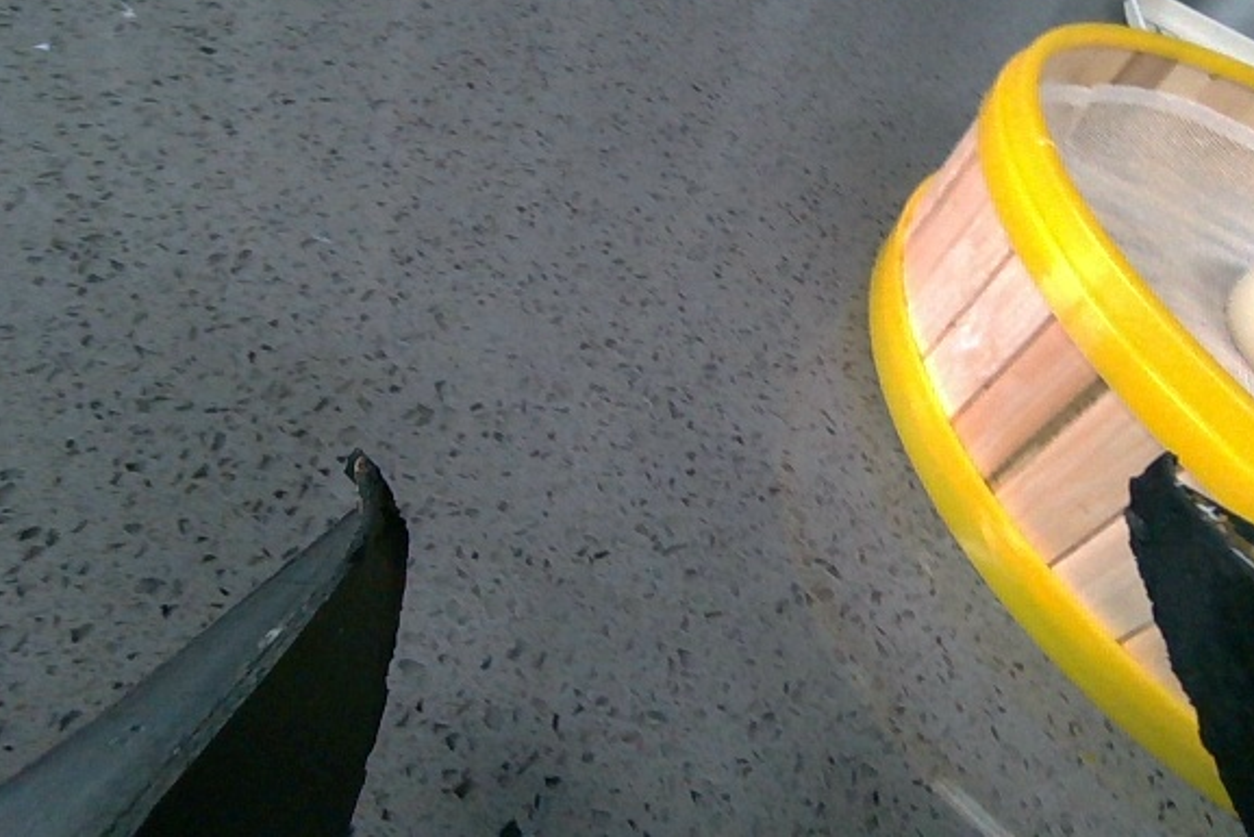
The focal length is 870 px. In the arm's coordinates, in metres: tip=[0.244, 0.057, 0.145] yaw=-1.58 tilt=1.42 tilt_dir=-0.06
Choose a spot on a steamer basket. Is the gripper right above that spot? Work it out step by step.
Steamer basket: at (1057, 272)
Where the gripper would land: (593, 736)
Gap right in the picture ≈ 0.066 m
Gap up in the picture ≈ 0.072 m
Picture right, in the arm's axes = (cos(yaw), sin(yaw)) = (cos(-1.58), sin(-1.58)) = (-0.009, -1.000)
Picture up, in the arm's axes = (-sin(yaw), cos(yaw)) = (1.000, -0.009)
Move = gap right × picture right + gap up × picture up = 0.066 × (-0.009, -1.000) + 0.072 × (1.000, -0.009) = (0.071, -0.067) m
Goal = tip + move = (0.244, 0.057) + (0.071, -0.067) = (0.315, -0.010) m
Length of the move = √(0.071² + (-0.067)²) = 0.098 m
Lined up (within 0.02 m)? 0.098 ≥ 0.02, so no
